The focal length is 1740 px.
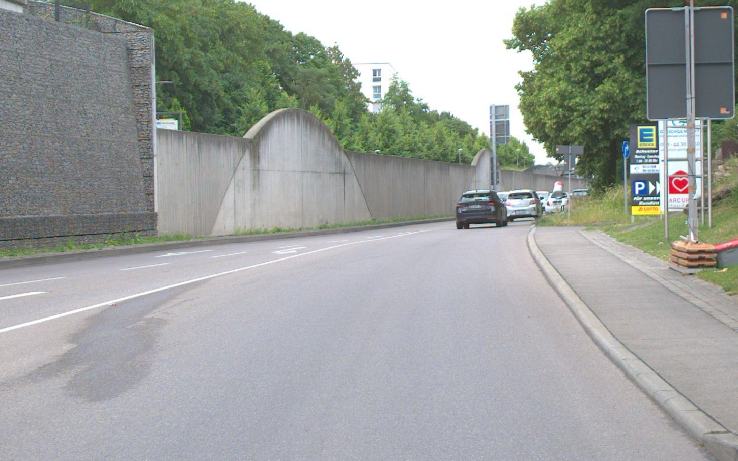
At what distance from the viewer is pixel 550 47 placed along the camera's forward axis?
71.6m

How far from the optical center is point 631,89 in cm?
6714

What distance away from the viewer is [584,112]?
6815 cm

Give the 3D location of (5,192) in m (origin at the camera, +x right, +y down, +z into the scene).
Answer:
(-8.12, -0.85, 38.76)

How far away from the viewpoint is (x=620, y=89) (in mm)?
67215

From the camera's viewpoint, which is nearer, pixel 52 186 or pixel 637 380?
pixel 637 380

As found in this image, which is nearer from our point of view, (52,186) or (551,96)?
(52,186)

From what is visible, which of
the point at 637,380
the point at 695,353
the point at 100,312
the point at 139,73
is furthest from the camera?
the point at 139,73

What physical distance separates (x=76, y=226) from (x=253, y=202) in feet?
54.5

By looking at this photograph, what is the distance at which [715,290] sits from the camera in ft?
71.6

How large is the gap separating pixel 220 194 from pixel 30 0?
40.3ft

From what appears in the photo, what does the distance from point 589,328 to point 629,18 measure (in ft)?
174

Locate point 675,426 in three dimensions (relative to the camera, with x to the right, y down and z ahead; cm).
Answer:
(193, 122, 1104)

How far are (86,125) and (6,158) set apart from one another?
542 centimetres

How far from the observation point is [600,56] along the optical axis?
68.9m

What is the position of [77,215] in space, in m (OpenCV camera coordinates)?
(-7.13, -0.35, 42.47)

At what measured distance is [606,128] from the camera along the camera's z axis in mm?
67674

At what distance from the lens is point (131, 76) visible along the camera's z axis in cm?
4807

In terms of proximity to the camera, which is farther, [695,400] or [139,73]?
[139,73]

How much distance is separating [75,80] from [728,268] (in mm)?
23428

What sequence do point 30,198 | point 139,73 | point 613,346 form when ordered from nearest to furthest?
point 613,346, point 30,198, point 139,73

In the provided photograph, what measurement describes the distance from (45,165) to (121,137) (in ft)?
18.8

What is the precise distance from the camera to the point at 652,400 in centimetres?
1226
